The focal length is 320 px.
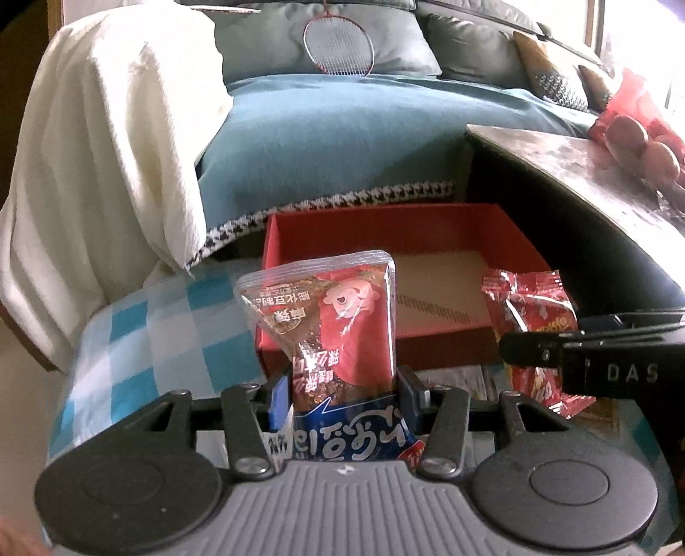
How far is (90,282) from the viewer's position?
32.4 centimetres

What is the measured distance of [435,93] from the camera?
1.742 ft

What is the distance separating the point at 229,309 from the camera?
0.335 meters

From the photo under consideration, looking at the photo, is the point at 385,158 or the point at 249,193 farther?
the point at 385,158

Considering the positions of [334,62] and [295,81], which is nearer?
[295,81]

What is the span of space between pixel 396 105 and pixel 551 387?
0.408 metres

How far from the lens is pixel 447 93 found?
564 mm

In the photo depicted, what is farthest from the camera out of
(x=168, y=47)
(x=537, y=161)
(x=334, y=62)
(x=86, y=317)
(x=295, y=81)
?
(x=334, y=62)

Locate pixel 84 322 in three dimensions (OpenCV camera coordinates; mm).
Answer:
(-363, 39, 342)

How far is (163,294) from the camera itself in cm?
34.6

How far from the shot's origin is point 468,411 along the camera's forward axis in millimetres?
83

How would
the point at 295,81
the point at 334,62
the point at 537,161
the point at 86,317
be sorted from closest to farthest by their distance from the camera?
1. the point at 537,161
2. the point at 86,317
3. the point at 295,81
4. the point at 334,62

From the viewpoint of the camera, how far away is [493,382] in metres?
0.264

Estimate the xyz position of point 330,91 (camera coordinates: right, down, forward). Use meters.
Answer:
(-0.020, -0.380, 0.509)

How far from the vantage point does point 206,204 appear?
30.8 centimetres

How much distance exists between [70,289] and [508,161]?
23.20 inches

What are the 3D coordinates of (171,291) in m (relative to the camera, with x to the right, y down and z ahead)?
(-0.207, -0.003, 0.350)

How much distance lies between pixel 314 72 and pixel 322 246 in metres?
0.598

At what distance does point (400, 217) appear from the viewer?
365 millimetres

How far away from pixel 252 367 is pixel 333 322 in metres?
0.175

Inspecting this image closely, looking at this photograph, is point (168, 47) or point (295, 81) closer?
point (168, 47)

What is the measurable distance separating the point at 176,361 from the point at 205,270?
0.137 m

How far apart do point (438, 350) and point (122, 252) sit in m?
0.366
